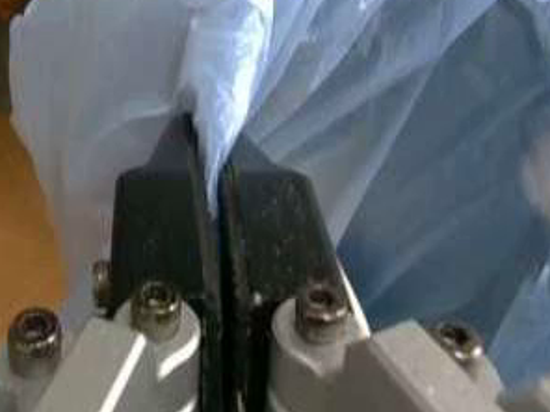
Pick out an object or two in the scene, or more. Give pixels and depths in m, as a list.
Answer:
- crinkly light-blue bag (437, 58): 0.219 m

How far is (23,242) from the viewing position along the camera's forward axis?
955mm

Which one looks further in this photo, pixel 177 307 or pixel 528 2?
pixel 528 2

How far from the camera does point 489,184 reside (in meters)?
0.241

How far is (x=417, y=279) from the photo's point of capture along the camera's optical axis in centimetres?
25.2

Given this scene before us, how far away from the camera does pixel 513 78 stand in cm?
22.8

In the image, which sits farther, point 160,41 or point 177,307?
point 160,41

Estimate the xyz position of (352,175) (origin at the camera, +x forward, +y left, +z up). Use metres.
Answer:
(0.227, -0.026, 0.009)

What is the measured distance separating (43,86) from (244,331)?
0.091 meters

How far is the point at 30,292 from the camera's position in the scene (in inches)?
36.29

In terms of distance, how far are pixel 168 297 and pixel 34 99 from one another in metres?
0.090

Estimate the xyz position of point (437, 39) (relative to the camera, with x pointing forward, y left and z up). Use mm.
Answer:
(215, -53, 43)

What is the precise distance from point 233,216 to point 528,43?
0.156m

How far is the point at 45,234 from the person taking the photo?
0.990m

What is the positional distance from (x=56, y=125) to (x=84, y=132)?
0.013 m

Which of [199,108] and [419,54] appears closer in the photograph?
[199,108]

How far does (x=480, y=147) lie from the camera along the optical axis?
0.776 ft

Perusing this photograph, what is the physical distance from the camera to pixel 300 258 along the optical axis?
100mm
